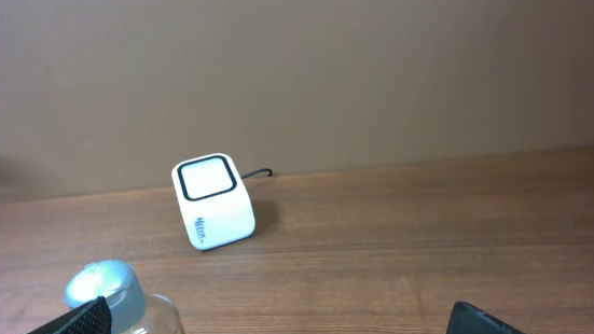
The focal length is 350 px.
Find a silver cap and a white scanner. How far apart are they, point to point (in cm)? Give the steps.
Silver cap: pixel (106, 278), depth: about 16.0 cm
White scanner: pixel (213, 200), depth: about 45.2 cm
Gap across the image: about 2.7 cm
Depth gap = 45.2 - 16.0 = 29.2 cm
Distance = sqrt(gap across the image^2 + depth gap^2) = sqrt(2.7^2 + 29.2^2) = 29.3 cm
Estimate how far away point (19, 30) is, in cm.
56.7
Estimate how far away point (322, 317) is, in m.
0.328
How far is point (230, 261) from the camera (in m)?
0.430
